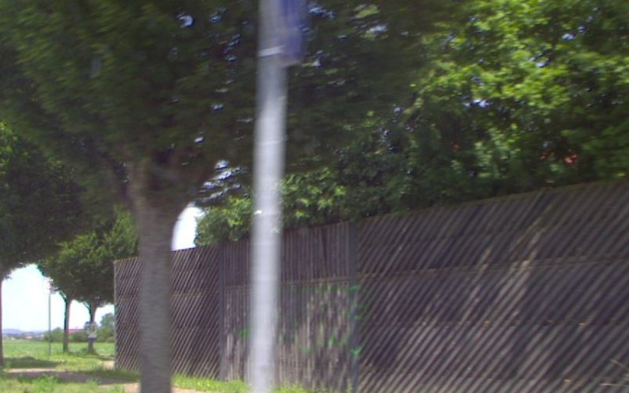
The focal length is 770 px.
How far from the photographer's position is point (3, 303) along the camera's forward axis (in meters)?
13.8

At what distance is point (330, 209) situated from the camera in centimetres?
1354

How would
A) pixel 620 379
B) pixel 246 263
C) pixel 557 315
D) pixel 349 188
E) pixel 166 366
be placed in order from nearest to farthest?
pixel 166 366 → pixel 620 379 → pixel 557 315 → pixel 349 188 → pixel 246 263

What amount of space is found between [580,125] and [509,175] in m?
1.12

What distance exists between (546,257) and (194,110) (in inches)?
269

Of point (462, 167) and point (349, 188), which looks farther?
point (349, 188)

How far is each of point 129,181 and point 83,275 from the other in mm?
25128

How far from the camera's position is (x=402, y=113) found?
21.9 ft

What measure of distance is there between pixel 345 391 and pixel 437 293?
2.47 metres

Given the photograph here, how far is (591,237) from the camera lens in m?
10.2

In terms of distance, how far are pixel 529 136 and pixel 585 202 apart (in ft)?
3.63

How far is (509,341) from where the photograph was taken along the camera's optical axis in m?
10.9

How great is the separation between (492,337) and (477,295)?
61 centimetres

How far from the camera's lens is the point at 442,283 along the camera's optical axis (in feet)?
38.6

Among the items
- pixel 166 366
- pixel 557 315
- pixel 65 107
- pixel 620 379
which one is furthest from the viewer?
pixel 557 315

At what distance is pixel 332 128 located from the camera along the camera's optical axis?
6215 mm

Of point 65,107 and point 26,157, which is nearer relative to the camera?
point 65,107

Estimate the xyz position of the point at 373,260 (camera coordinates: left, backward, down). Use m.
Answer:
(-0.96, -12.84, 1.02)

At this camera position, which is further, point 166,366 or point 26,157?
point 26,157

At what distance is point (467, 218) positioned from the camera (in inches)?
457

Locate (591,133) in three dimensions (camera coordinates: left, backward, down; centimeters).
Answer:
(-342, -1013, -72)

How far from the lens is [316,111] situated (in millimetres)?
5815

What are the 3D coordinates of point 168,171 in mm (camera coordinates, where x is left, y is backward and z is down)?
(1084, -5668, -183)
